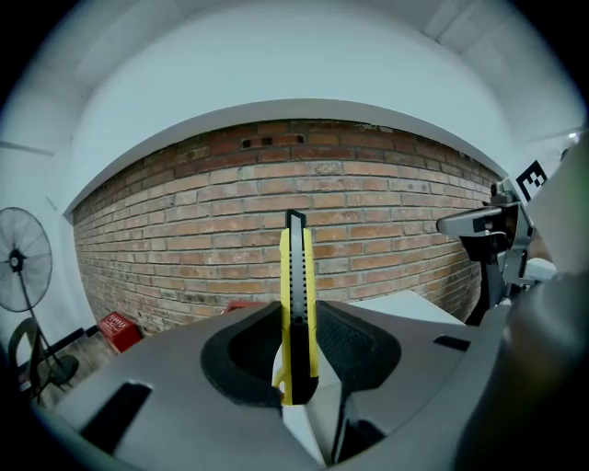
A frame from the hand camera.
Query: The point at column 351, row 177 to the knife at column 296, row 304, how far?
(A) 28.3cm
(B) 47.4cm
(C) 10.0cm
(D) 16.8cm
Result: B
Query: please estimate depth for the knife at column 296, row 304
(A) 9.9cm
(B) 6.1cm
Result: A
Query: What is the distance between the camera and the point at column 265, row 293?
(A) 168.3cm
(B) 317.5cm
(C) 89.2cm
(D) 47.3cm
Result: D
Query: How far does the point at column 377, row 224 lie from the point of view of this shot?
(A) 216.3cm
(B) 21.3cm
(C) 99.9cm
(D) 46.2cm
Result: D
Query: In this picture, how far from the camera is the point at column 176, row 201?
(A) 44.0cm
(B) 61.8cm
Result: A
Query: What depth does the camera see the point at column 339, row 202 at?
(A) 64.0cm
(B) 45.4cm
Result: B
